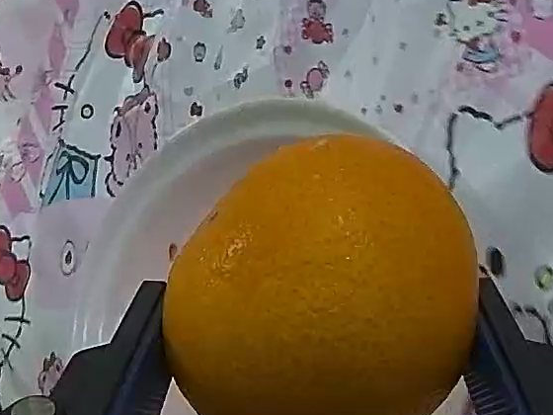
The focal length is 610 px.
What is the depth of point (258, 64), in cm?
28.6
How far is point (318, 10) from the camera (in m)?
0.278
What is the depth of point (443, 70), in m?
0.232
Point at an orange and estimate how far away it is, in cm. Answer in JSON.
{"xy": [321, 302], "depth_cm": 9.0}
